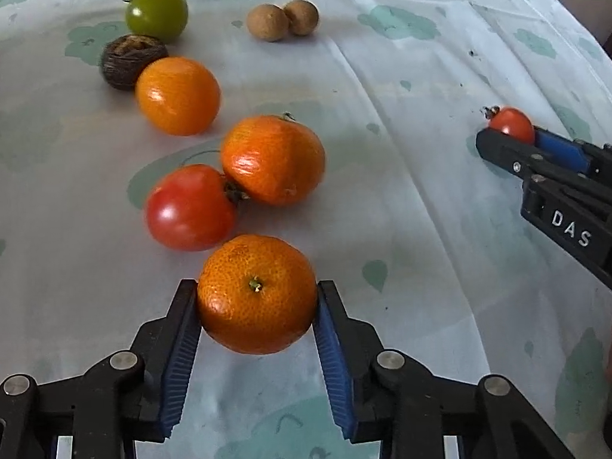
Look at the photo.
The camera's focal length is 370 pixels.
Should a rope on the red tomato seen at (188, 209) be pulled leftwards to centre it in the frame? no
Sweeping your gaze up the frame from its lower edge, which would you notice first, the mandarin seen at (258, 285) or the red tomato seen at (188, 209)? the mandarin
Turned upside down by a half turn, would the image show the red tomato seen at (188, 209) in its left half? no
If each object's y is its pixel distance from the top edge of the image, which is farther from zero, the mandarin seen at (258, 285) or the red tomato seen at (188, 209)? the mandarin
